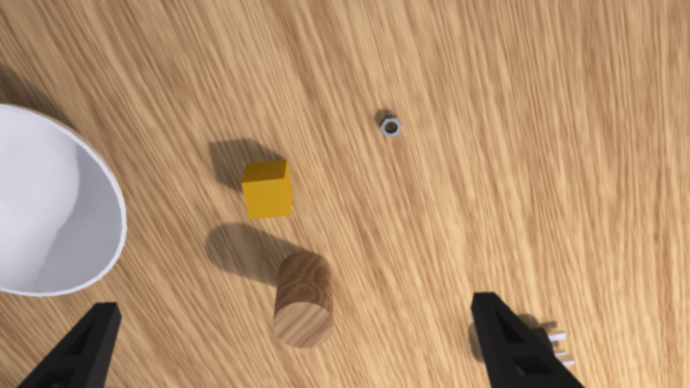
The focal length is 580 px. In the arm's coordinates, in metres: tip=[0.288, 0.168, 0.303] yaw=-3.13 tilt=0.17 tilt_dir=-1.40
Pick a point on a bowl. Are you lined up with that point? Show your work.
Bowl: pixel (15, 198)
Spot straight below the gripper: (312, 22)
Error right in the picture ≈ -0.219 m
Error up in the picture ≈ -0.121 m
Picture right, in the arm's axes = (cos(yaw), sin(yaw)) = (cos(-3.13), sin(-3.13)) = (-1.000, -0.012)
Picture up, in the arm's axes = (-sin(yaw), cos(yaw)) = (0.012, -1.000)
Move = error right × picture right + error up × picture up = -0.219 × (-1.000, -0.012) + (-0.121) × (0.012, -1.000) = (0.218, 0.124) m
Goal = tip + move = (0.288, 0.168) + (0.218, 0.124) = (0.506, 0.292) m
Length of the move = √(0.218² + 0.124²) = 0.251 m
Lined up (within 0.02 m)? 0.251 ≥ 0.02, so no
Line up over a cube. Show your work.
Cube: pixel (267, 190)
Spot straight below the gripper: (312, 22)
Error right in the picture ≈ -0.032 m
Error up in the picture ≈ -0.103 m
Picture right, in the arm's axes = (cos(yaw), sin(yaw)) = (cos(-3.13), sin(-3.13)) = (-1.000, -0.012)
Picture up, in the arm's axes = (-sin(yaw), cos(yaw)) = (0.012, -1.000)
Move = error right × picture right + error up × picture up = -0.032 × (-1.000, -0.012) + (-0.103) × (0.012, -1.000) = (0.031, 0.103) m
Goal = tip + move = (0.288, 0.168) + (0.031, 0.103) = (0.319, 0.271) m
Length of the move = √(0.031² + 0.103²) = 0.108 m
Lined up before moving (within 0.02 m)? 0.108 ≥ 0.02, so no
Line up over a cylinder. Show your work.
Cylinder: pixel (304, 301)
Spot straight below the gripper: (312, 22)
Error right in the picture ≈ -0.009 m
Error up in the picture ≈ -0.173 m
Picture right, in the arm's axes = (cos(yaw), sin(yaw)) = (cos(-3.13), sin(-3.13)) = (-1.000, -0.012)
Picture up, in the arm's axes = (-sin(yaw), cos(yaw)) = (0.012, -1.000)
Move = error right × picture right + error up × picture up = -0.009 × (-1.000, -0.012) + (-0.173) × (0.012, -1.000) = (0.007, 0.173) m
Goal = tip + move = (0.288, 0.168) + (0.007, 0.173) = (0.295, 0.341) m
Length of the move = √(0.007² + 0.173²) = 0.173 m
Lined up before moving (within 0.02 m)? 0.173 ≥ 0.02, so no
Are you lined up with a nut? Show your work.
Nut: pixel (393, 131)
Spot straight below the gripper: (312, 22)
Error right in the picture ≈ 0.053 m
Error up in the picture ≈ -0.072 m
Picture right, in the arm's axes = (cos(yaw), sin(yaw)) = (cos(-3.13), sin(-3.13)) = (-1.000, -0.012)
Picture up, in the arm's axes = (-sin(yaw), cos(yaw)) = (0.012, -1.000)
Move = error right × picture right + error up × picture up = 0.053 × (-1.000, -0.012) + (-0.072) × (0.012, -1.000) = (-0.054, 0.071) m
Goal = tip + move = (0.288, 0.168) + (-0.054, 0.071) = (0.234, 0.239) m
Length of the move = √((-0.054)² + 0.071²) = 0.089 m
Lined up (within 0.02 m)? 0.089 ≥ 0.02, so no
